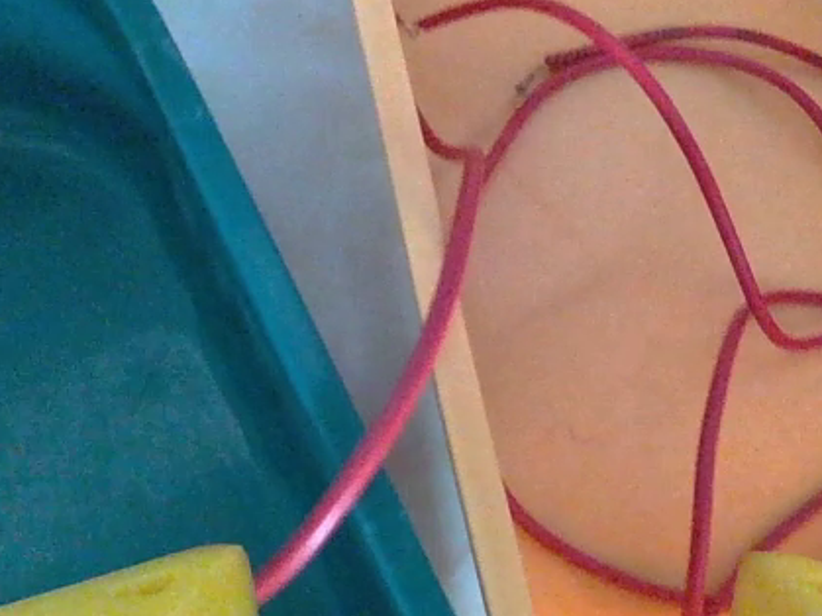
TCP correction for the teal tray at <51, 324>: left: 3.5in; up: 0.1in
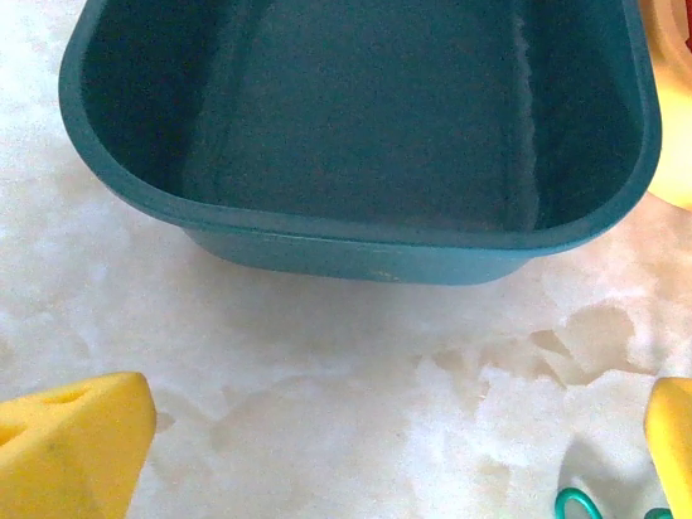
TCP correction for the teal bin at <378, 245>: left: 0.2in; up: 0.6in
